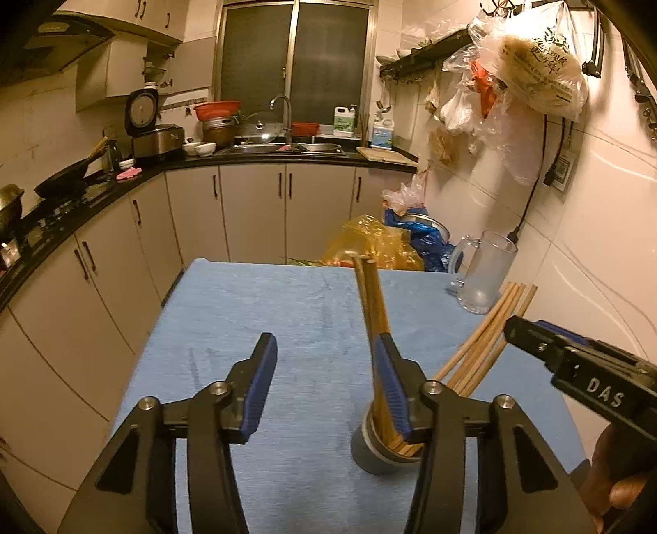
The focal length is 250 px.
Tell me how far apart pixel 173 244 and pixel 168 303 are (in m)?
1.206

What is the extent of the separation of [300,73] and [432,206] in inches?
52.28

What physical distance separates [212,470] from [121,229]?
1197 millimetres

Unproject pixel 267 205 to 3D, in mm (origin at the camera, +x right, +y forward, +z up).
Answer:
(-321, 1326, 374)

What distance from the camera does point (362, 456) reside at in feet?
0.665

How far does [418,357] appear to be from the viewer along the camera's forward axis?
34.7cm

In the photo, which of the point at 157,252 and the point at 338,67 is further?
the point at 338,67

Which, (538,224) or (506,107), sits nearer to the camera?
(506,107)

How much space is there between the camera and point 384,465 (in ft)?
0.604

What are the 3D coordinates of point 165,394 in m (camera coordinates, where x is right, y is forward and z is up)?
(-0.209, 0.252, -0.156)

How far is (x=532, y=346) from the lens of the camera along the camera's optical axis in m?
0.111

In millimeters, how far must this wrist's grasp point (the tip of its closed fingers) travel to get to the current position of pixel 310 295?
313

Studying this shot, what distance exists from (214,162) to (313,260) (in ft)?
2.727

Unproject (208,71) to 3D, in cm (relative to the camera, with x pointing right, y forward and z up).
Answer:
(-82.0, 118.4, 140.2)

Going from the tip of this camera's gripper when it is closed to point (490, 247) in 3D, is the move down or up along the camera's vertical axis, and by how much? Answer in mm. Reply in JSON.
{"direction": "up", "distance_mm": 81}

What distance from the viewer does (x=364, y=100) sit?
1466 mm

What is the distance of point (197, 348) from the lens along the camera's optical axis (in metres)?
0.322

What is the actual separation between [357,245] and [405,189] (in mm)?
530

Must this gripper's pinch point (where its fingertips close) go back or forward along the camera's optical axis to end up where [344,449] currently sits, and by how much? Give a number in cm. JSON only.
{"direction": "forward", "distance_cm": 10.2}

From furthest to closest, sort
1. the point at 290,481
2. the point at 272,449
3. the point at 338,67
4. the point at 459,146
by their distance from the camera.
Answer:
the point at 338,67
the point at 459,146
the point at 272,449
the point at 290,481

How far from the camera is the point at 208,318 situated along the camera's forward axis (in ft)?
1.218

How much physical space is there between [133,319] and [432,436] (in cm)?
132.1

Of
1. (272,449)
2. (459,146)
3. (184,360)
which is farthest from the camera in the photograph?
(459,146)

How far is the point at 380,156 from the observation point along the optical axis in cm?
122.4

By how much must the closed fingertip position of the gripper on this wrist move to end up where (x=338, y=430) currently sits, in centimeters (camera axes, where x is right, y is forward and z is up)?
(1.4, 12.3, -14.7)

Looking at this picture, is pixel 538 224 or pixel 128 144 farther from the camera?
pixel 128 144

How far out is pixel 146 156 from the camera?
103.7cm
